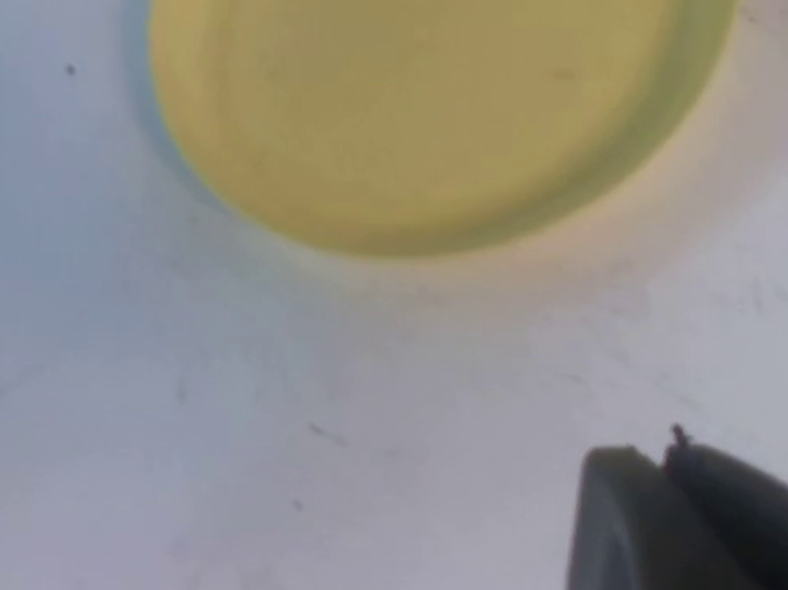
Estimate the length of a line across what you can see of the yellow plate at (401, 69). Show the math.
Real size: about 18.2 cm
Edge pixels: (154, 70), (711, 70)
Apparent size = 711 - 154 = 557 px
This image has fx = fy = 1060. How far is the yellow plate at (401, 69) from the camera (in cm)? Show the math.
Distance = focal length * real size / apparent size = 1060 * 18.2 / 557 = 34.6 cm
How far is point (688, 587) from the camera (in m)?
0.08
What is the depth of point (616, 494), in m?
0.10
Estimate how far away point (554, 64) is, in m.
0.35
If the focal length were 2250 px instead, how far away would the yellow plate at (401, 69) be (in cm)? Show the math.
Distance = focal length * real size / apparent size = 2250 * 18.2 / 557 = 73.5 cm
